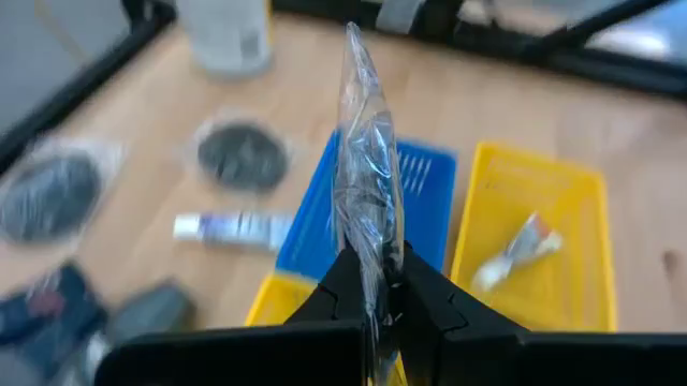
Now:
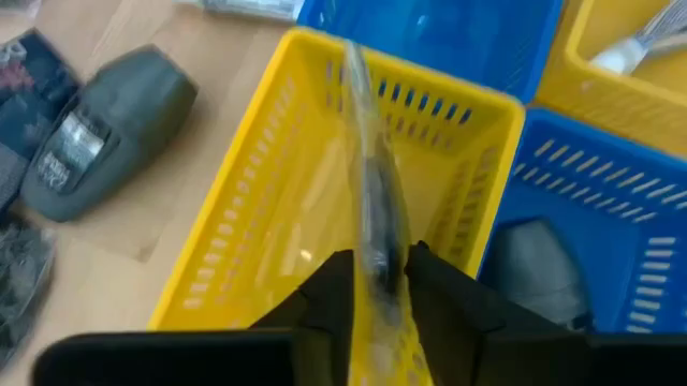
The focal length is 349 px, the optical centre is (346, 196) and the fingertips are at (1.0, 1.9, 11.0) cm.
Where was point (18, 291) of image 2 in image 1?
out of view
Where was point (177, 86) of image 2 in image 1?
[184, 307]
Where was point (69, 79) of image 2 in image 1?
[97, 304]
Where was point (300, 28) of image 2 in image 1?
[278, 273]
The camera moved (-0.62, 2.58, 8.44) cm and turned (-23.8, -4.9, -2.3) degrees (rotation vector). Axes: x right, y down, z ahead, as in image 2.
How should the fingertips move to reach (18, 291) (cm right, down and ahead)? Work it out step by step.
Match in image 1: out of view, so can't triangulate
Estimated depth ≈ 18.2 cm
Right of the camera ≈ -17.3 cm
Down from the camera ≈ 5.0 cm
Offset = (right, down, depth) − fingertips = (-17.3, 5.0, 18.2) − (1.0, 1.9, 11.0) = (-18.3, 3.1, 7.2) cm
Would closing now pinch that exact spot? no
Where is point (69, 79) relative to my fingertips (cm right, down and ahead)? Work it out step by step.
Match in image 1: (97, 304)
Lens distortion: small
Corrected for the turn = (97, 304) rotated by (23.8, 4.9, 2.3) degrees = (146, 145)
Shift in x = 146 − 69 = 77 px
Pixels from centre = 146 − 346 = -200 px
Depth = (focal length × move right − pixels from centre × move ahead) ÷ shift = (349 × (-0.62) − (-200) × 8.44) ÷ 77 = (-216.38 − (-1688)) ÷ 77 = 1471.62 ÷ 77 = 19.1 cm
Right of the camera ≈ -15.4 cm
Down from the camera ≈ -6.5 cm
Offset = (right, down, depth) − fingertips = (-15.4, -6.5, 19.1) − (1.0, 1.9, 11.0) = (-16.4, -8.4, 8.1) cm
Would closing now pinch that exact spot? no
